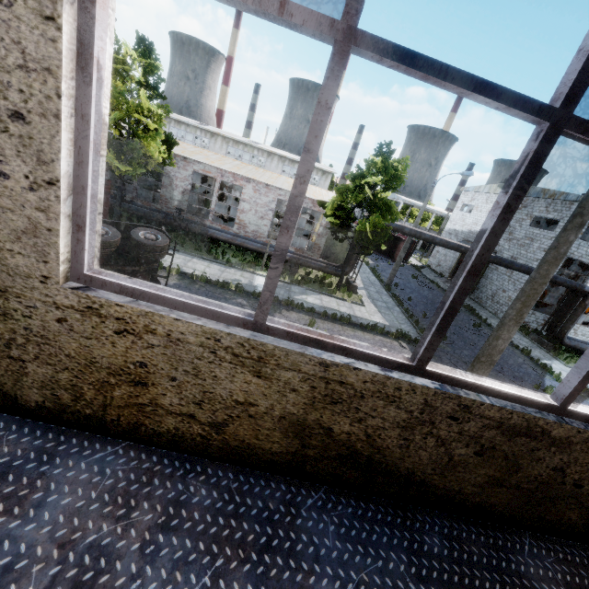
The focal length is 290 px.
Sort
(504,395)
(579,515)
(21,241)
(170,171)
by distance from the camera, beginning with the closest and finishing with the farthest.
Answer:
(21,241) < (504,395) < (579,515) < (170,171)

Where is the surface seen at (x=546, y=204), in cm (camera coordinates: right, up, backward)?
(2257, 805, -2641)

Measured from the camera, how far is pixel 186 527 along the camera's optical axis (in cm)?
147

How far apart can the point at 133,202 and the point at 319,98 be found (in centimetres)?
2241

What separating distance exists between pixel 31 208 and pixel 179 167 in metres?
22.7

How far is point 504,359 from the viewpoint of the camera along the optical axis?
59.2 feet

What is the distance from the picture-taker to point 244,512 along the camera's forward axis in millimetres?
1613

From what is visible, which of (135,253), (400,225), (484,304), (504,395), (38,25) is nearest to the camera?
(38,25)

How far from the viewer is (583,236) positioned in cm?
4072

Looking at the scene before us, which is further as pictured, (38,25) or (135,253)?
(135,253)

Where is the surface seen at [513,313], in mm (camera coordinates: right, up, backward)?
(4813, -415, -6484)

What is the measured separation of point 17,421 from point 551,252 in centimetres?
824

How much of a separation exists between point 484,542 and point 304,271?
20.4 m

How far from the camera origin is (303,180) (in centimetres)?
128

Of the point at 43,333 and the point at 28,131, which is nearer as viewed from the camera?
the point at 28,131

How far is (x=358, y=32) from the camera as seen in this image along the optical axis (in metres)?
1.09

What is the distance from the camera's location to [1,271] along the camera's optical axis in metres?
1.37

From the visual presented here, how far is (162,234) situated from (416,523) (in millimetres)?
11390

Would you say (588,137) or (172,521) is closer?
(588,137)

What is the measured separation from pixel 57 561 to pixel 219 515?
0.68 metres

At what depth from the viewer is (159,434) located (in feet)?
5.73

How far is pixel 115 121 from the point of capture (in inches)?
607

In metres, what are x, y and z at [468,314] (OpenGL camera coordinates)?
(15.04, -1.71, -25.39)
